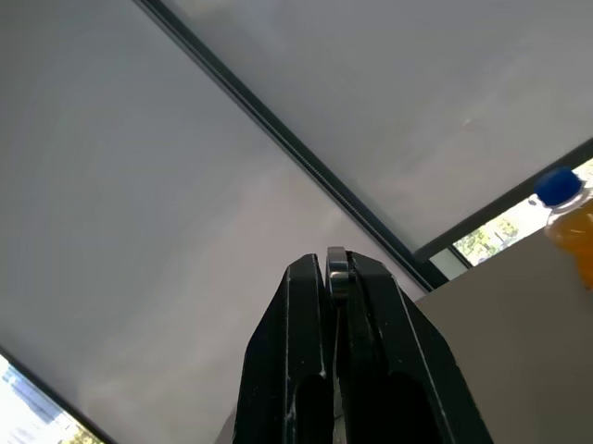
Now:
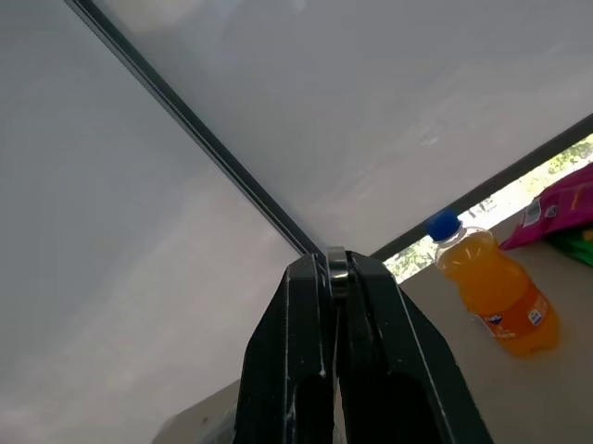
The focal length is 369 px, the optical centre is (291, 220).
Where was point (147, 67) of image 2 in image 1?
[206, 52]
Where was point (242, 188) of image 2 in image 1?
[304, 169]
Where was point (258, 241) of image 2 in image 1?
[323, 224]
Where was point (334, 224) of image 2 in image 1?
[403, 202]
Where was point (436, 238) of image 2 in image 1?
[550, 202]
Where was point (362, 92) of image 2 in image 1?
[434, 54]
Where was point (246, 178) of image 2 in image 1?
[308, 158]
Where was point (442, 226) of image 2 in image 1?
[558, 186]
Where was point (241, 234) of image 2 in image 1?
[304, 217]
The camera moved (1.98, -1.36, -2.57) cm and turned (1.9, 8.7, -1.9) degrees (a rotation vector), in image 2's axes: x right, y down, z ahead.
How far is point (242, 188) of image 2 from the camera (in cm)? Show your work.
In image 1: (304, 169)
Lens distortion: small
Corrected for the turn = (304, 169) rotated by (-1.9, -8.7, 1.9) degrees = (249, 181)
Disparity in x = 249 - 242 = 7 px, too small to triangulate
Estimated depth ≈ 80.3 cm
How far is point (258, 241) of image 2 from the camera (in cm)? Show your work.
In image 1: (323, 224)
Lens distortion: small
Corrected for the turn = (323, 224) rotated by (-1.9, -8.7, 1.9) degrees = (267, 236)
Disparity in x = 267 - 258 = 9 px, too small to triangulate
Estimated depth ≈ 84.7 cm
